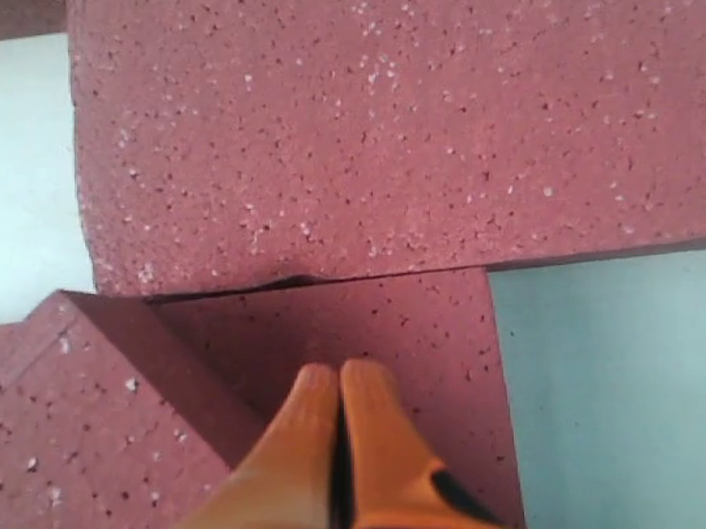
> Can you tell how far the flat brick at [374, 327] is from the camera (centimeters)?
19.2 centimeters.
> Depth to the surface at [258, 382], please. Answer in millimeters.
193 millimeters.
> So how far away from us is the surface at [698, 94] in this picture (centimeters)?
19.2 centimeters.
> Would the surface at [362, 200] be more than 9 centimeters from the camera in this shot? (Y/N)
Y.
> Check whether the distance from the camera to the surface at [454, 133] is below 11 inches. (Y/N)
Y.
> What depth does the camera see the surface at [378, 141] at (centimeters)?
19.7 centimeters.
